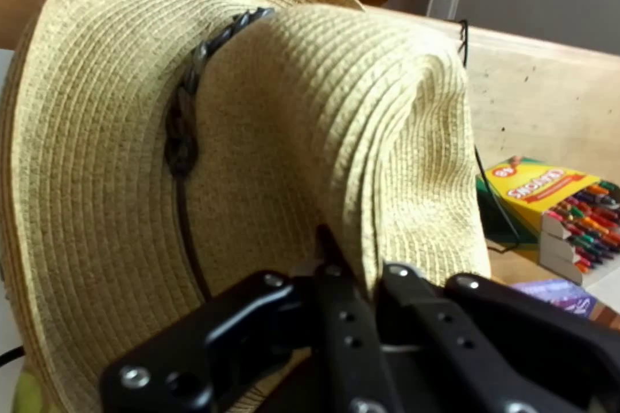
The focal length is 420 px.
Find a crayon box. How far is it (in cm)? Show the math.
Position in the image: (564, 208)
Edge pixels: (533, 262), (578, 171)
Size in pixels = √((578 - 533)² + (262 - 171)²) = 102 px
Physical size ≈ 9.0 cm
Depth = focal length · physical size / size in pixels = 420 · 9.0 / 102 = 37.1 cm
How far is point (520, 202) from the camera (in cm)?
37.3
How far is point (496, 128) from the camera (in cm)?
41.6
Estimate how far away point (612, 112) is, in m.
0.47
